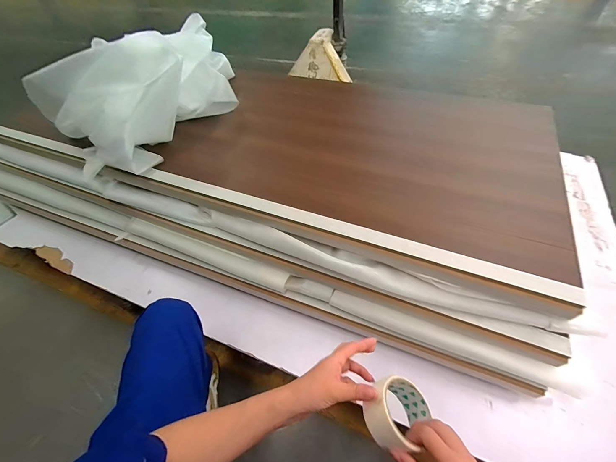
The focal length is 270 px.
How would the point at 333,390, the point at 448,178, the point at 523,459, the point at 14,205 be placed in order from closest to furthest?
the point at 333,390 < the point at 523,459 < the point at 448,178 < the point at 14,205

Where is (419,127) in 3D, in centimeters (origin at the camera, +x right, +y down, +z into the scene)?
(46.4, -43.1, 115.9)

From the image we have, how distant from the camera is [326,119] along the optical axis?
1112mm

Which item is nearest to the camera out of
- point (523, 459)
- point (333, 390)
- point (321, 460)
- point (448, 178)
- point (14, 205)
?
point (333, 390)

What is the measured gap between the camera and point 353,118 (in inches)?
45.11

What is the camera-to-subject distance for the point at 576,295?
1.767 ft

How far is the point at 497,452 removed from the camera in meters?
0.598

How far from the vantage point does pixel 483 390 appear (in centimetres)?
65.9

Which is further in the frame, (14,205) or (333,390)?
(14,205)

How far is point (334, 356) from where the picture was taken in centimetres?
40.0

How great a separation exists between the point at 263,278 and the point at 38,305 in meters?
1.045

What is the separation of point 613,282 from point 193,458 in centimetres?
113.1

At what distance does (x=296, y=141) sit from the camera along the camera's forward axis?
973 millimetres

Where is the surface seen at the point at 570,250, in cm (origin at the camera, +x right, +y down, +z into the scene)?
(57.2, 4.3, 61.1)

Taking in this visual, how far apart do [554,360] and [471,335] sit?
0.482 feet

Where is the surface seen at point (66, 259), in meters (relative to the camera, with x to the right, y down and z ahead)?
(-0.974, 0.114, 1.080)

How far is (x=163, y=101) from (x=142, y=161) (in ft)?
0.655

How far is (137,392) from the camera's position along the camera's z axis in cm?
43.7

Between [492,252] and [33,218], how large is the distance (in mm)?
1823

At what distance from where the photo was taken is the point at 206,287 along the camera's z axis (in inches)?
38.61

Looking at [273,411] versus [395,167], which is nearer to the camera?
[273,411]

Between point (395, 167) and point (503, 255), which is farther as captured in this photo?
point (395, 167)

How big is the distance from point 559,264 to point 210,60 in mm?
1339
